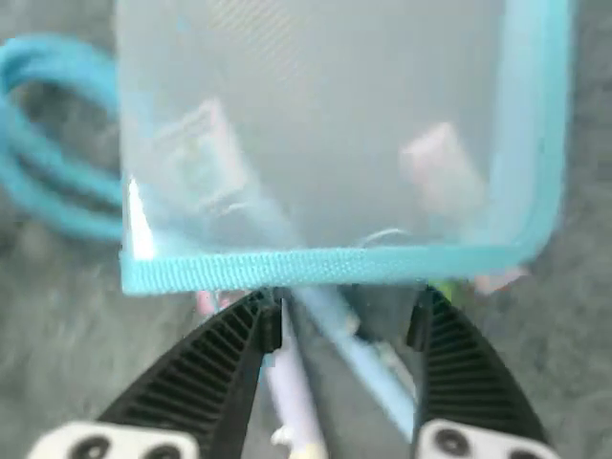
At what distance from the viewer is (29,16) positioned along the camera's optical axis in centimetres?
14.6

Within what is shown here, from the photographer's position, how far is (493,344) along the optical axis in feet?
0.562

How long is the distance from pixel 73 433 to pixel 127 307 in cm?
9.2

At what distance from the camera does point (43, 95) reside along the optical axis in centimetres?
15.0

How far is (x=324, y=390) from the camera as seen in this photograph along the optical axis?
0.557ft

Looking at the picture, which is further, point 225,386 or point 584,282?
point 584,282

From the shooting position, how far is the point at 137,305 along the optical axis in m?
0.160

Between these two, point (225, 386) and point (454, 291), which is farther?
point (454, 291)

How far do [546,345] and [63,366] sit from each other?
0.187 m

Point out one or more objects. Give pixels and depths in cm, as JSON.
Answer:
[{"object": "stationery", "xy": [293, 402], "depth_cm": 16.8}]

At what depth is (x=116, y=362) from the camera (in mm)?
164

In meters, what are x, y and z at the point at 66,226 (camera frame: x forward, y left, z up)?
(0.154, 0.088, 0.001)

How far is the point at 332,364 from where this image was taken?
0.552ft

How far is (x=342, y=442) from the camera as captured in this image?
0.173 meters

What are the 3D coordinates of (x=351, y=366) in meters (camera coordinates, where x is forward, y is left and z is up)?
(0.169, -0.015, -0.054)

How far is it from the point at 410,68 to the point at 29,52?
0.426 feet

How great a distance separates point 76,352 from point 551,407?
0.618 ft
